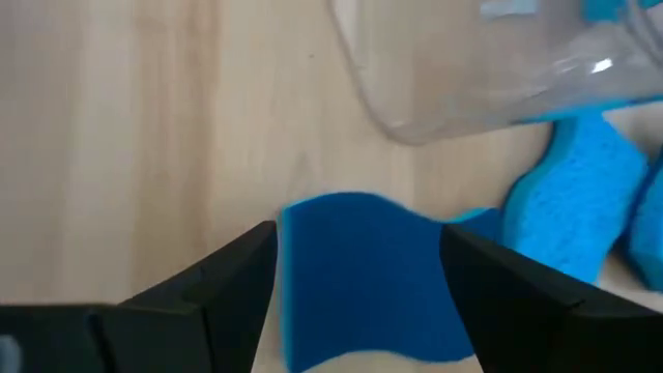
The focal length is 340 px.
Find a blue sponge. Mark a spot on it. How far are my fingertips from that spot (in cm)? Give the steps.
Where the fingertips would meet: pixel (363, 241), depth ≈ 10.9 cm
Blue sponge: pixel (367, 300), depth ≈ 15.0 cm
Forward = object depth − fingertip depth = 15.0 − 10.9 = 4.1 cm
Right of the fingertips ≈ 0.6 cm
Down from the fingertips ≈ 3.3 cm
Distance = √(forward² + right² + down²) = √(4.1² + 0.6² + 3.3²) = 5.3 cm
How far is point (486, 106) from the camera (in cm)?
18.9
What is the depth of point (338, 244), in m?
0.147
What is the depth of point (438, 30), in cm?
18.2
